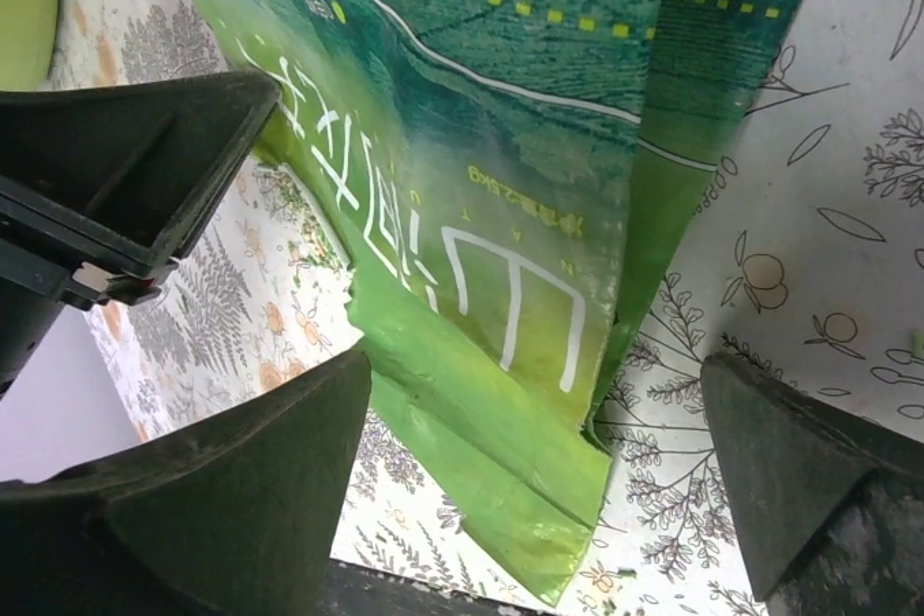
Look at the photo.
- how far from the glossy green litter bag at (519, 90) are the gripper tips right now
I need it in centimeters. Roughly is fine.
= 7
